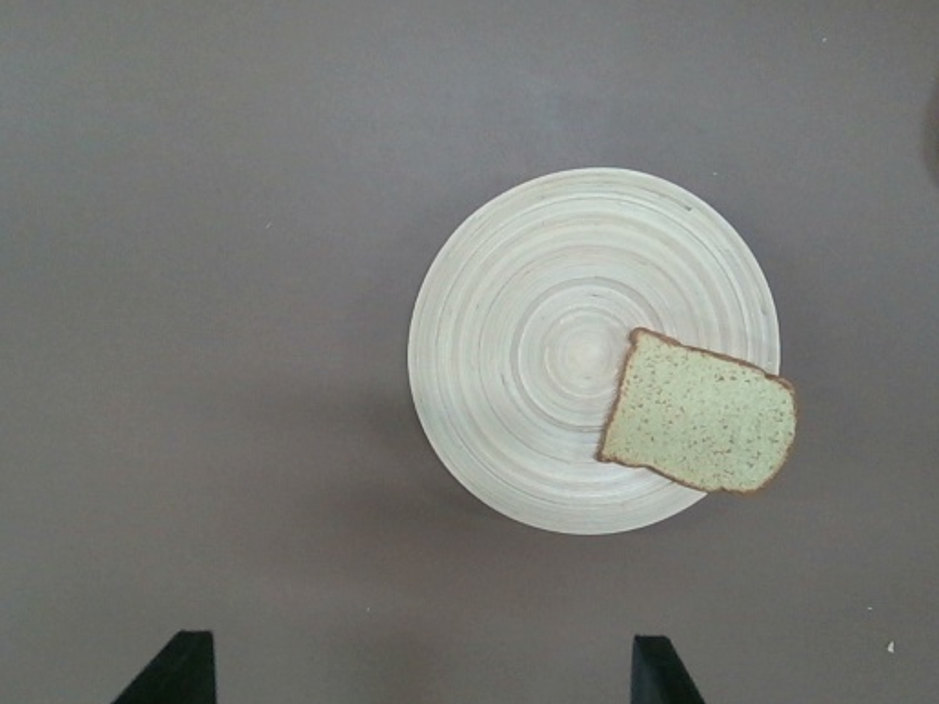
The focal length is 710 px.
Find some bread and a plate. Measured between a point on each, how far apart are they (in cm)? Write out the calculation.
Bread: at (703, 419), depth ≈ 55.9 cm
Plate: at (581, 257), depth ≈ 57.3 cm
Gap across the image ≈ 16.2 cm
Depth gap = 57.3 - 55.9 = 1.4 cm
Distance = √(gap across the image² + depth gap²) = √(16.2² + 1.4²) = 16.3 cm
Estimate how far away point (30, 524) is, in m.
0.659
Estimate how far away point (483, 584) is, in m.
0.647
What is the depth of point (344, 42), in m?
0.567
